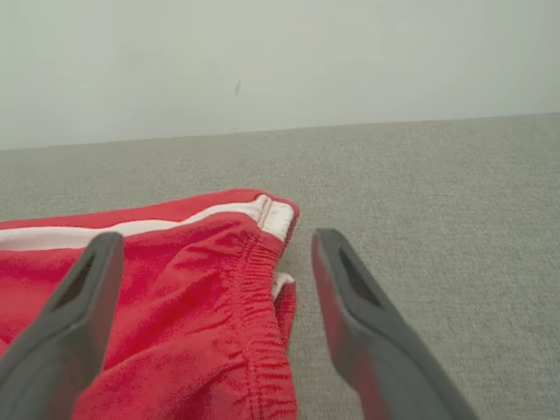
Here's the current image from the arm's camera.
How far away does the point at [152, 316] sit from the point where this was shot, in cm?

The estimated depth of the point at [152, 316] from the camera is 17.9 cm.

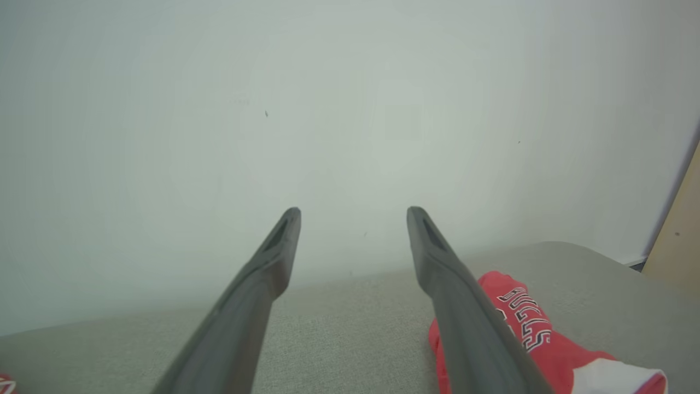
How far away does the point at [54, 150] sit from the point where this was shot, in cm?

The estimated depth of the point at [54, 150] from the camera is 37.0 cm.

